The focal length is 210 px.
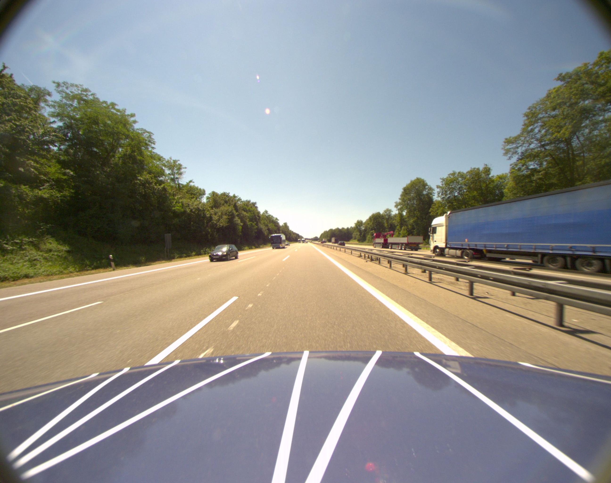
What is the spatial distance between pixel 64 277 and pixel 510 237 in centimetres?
2668

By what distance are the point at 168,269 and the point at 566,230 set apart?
22269mm

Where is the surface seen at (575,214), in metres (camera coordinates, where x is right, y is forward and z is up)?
(12.35, 9.86, 1.34)

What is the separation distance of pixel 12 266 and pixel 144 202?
39.2ft

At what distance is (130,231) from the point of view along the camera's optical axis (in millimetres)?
21681

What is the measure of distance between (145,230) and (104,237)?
3.99m

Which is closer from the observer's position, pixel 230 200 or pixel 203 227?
pixel 203 227

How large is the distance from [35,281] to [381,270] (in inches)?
704

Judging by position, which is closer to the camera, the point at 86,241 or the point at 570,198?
the point at 570,198

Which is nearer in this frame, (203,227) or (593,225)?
(593,225)

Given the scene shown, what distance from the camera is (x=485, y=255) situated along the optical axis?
14.7 meters

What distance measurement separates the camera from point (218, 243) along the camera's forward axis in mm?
40970

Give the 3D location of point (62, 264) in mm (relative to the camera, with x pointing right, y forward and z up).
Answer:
(-15240, 13363, -1284)

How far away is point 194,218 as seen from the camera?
106 ft

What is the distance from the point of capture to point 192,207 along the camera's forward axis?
3179cm

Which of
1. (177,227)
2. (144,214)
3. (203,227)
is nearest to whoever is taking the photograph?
(144,214)

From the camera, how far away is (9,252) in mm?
12660

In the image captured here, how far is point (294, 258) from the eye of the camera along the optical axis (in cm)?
2033

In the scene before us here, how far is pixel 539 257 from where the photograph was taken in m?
11.8

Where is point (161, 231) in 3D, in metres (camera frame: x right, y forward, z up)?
(-17.43, 25.79, 1.56)

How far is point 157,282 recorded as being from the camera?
9659 millimetres

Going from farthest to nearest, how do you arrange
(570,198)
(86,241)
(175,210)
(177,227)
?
1. (177,227)
2. (175,210)
3. (86,241)
4. (570,198)

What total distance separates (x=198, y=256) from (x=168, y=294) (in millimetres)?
22233
